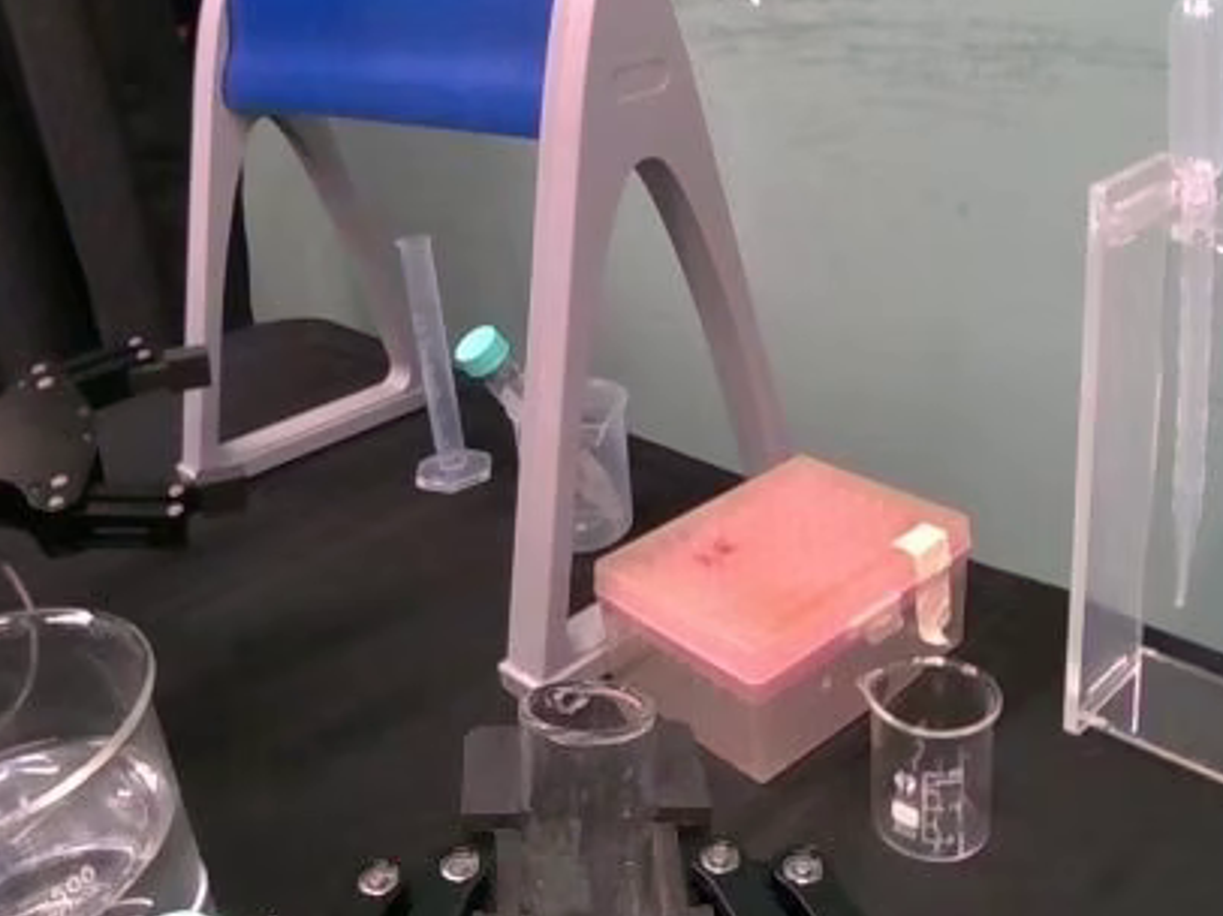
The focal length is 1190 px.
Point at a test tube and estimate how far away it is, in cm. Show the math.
Pixel: (453, 468)
Endpoints: (436, 273), (454, 489)
Apparent size = √((454 - 436)² + (489 - 273)²) = 217 px
Actual size ≈ 11.6 cm
Depth = focal length · actual size / apparent size = 1190 · 11.6 / 217 = 63.6 cm
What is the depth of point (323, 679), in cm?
48.4
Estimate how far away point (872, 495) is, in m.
0.456
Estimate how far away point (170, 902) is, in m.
0.295
